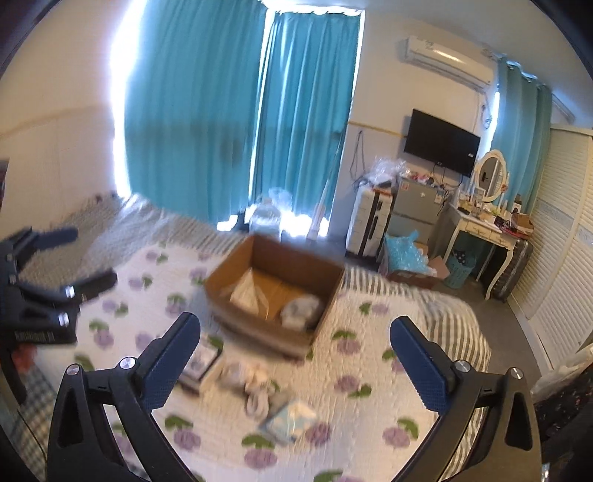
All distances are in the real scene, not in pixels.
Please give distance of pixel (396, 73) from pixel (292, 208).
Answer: about 1715 millimeters
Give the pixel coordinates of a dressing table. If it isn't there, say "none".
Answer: (482, 234)
